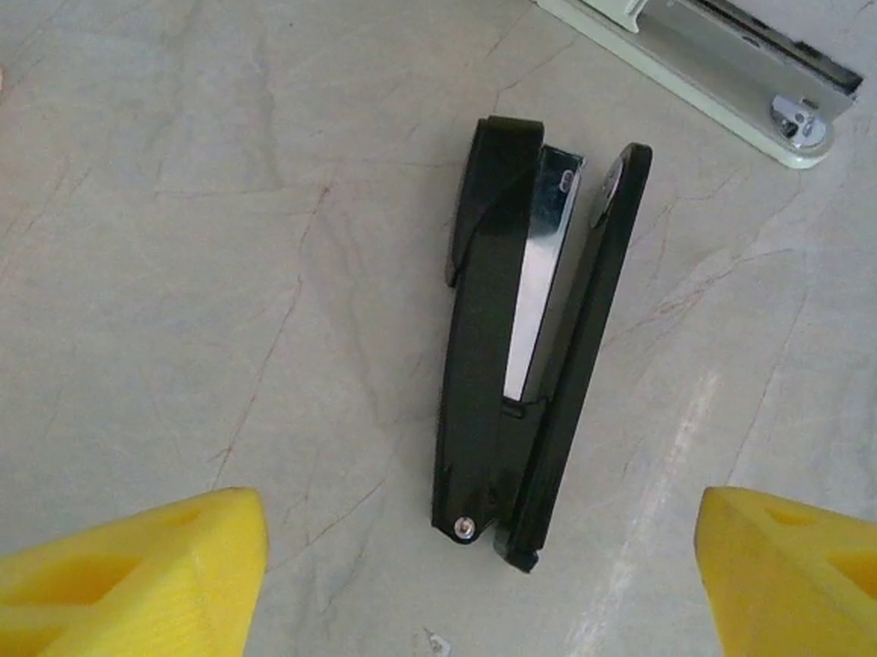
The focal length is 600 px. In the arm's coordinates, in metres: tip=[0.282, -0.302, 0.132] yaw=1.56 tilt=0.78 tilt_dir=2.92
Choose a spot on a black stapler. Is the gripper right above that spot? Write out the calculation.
Black stapler: at (530, 339)
Spot straight below the gripper: (411, 498)
Error right in the image ≈ 0.038 m
Error up in the image ≈ 0.052 m
Image right, in the arm's axes = (cos(yaw), sin(yaw)) = (cos(1.56), sin(1.56)) = (0.011, 1.000)
Image up, in the arm's axes = (-sin(yaw), cos(yaw)) = (-1.000, 0.011)
Move = error right · image right + error up · image up = 0.038 · (0.011, 1.000) + 0.052 · (-1.000, 0.011) = (-0.052, 0.039) m
New position = tip + move = (0.282, -0.302) + (-0.052, 0.039) = (0.230, -0.263) m
Distance to move = √((-0.052)² + 0.039²) = 0.065 m
Lined up (within 0.02 m)? 0.065 ≥ 0.02, so no
